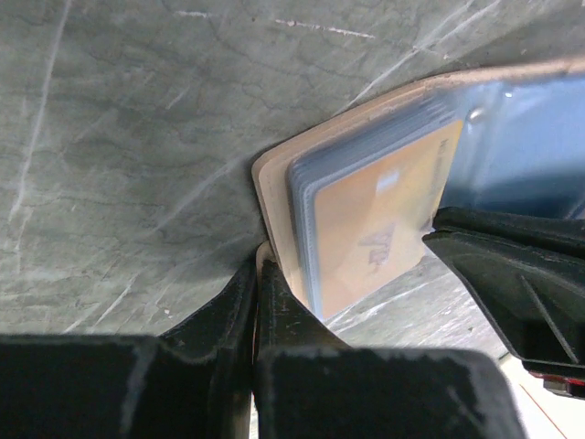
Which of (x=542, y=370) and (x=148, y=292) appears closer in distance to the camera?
(x=148, y=292)

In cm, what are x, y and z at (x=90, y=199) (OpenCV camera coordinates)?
(-5.0, -0.5, 9.7)

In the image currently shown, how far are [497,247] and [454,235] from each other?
0.049 ft

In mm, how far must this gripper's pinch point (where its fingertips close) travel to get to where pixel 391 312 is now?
148

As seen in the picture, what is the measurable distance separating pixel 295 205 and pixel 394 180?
1.27 inches

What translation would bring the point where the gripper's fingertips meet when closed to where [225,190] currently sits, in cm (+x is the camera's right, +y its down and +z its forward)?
(-0.8, -2.7, -3.3)

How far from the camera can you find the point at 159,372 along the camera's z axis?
35 mm

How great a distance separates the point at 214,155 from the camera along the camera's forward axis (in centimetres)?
10.5

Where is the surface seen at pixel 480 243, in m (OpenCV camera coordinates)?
(0.069, 0.009, 0.148)

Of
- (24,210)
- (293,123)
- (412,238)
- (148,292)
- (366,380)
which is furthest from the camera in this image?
(412,238)

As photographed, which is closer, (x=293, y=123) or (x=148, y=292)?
(x=293, y=123)

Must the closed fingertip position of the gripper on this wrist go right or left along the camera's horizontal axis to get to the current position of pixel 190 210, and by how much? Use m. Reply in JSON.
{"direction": "left", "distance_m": 0.018}

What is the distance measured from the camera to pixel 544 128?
0.483 ft

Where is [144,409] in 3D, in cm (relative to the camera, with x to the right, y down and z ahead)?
(-1.2, 1.5, 3.1)

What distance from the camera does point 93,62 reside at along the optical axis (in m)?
0.07

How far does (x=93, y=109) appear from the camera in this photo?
0.08 metres

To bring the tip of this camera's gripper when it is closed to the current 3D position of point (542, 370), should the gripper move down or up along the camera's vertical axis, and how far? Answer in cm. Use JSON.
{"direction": "down", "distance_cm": 4.8}

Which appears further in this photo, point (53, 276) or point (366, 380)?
point (53, 276)

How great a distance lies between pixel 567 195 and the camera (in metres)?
0.18

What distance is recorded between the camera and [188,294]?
14.5 centimetres

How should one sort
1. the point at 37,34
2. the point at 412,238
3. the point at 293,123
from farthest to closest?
the point at 412,238, the point at 293,123, the point at 37,34

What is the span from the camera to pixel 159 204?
0.354 ft

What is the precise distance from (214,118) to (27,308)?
79 mm

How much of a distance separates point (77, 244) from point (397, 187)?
0.10 m

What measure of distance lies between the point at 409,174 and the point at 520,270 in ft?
0.20

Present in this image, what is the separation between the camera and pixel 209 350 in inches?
2.71

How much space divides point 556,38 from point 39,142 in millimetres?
162
